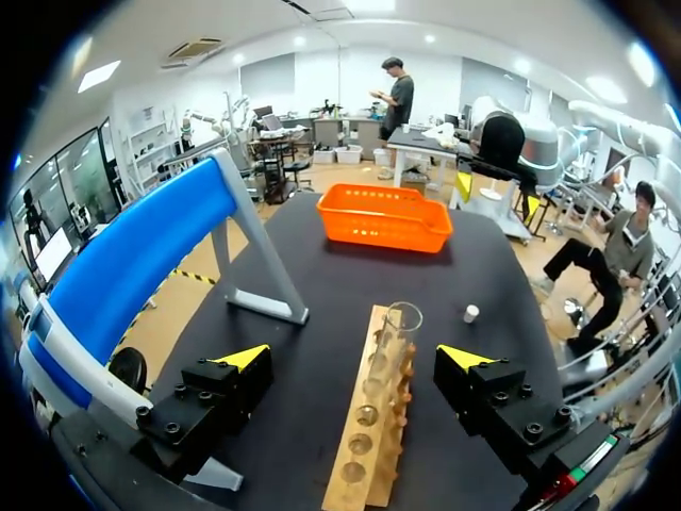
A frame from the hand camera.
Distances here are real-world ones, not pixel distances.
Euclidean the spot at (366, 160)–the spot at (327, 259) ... 11.9 ft.
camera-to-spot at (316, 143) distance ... 11.5 ft.
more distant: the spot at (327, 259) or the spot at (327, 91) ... The spot at (327, 91).
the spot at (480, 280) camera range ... 1.4 ft.
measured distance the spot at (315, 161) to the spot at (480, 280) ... 11.9 ft.
